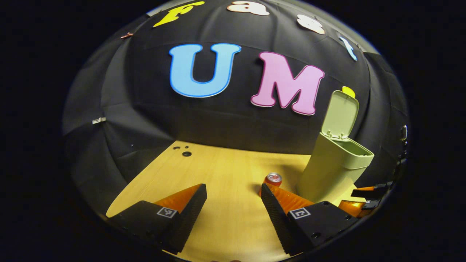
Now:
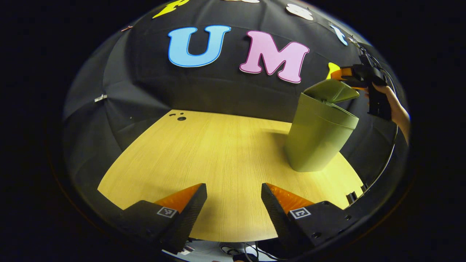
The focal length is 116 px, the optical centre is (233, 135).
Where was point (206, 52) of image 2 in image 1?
[213, 79]
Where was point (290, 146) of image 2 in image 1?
[302, 185]
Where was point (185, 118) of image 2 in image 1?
[190, 153]
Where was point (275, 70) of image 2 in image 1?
[290, 102]
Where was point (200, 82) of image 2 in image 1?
[207, 115]
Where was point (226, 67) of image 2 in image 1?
[236, 98]
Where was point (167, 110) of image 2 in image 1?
[171, 141]
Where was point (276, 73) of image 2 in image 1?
[290, 106]
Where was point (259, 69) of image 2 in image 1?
[272, 101]
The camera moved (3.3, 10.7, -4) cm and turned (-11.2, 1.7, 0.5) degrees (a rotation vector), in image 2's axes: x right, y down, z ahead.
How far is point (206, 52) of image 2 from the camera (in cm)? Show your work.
In image 1: (213, 79)
Lens distortion: too large to triangulate
Estimated depth ≈ 43.1 cm
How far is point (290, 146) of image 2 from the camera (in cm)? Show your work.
In image 1: (302, 185)
Lens distortion: too large to triangulate
Estimated depth ≈ 43.7 cm
